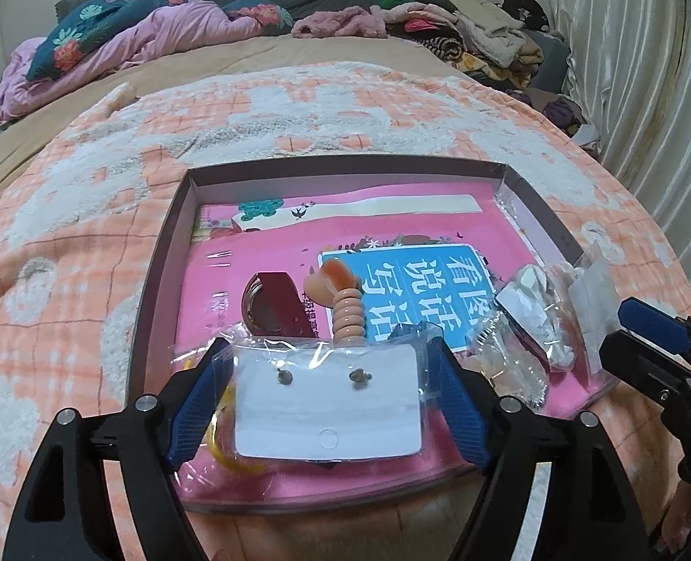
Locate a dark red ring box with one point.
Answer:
(273, 305)

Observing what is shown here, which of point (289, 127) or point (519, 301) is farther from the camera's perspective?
point (289, 127)

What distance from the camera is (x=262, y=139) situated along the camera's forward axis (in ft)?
1.015

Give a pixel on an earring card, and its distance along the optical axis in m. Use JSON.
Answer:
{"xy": [327, 411], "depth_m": 0.104}

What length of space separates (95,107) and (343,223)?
0.599 meters

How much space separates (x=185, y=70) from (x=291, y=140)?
64.5 cm

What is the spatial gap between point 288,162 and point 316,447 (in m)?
0.206

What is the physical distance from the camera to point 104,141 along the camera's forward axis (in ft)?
1.027

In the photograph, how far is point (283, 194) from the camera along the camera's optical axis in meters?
0.243

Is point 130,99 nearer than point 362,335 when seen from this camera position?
No

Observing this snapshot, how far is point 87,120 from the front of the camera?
1.161 ft

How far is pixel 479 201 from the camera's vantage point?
0.901 ft

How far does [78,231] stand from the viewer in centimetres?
18.2

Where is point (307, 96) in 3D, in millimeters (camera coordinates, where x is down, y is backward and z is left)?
(-296, -426, 58)

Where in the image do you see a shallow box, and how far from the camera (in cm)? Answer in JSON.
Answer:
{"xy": [164, 247], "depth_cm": 16.3}

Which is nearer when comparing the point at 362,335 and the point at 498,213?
the point at 362,335

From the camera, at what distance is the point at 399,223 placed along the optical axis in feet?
0.779

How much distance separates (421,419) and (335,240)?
5.57 inches

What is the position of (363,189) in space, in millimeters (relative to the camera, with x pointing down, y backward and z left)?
(-79, -256, -16)

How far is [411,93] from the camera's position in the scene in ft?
1.619
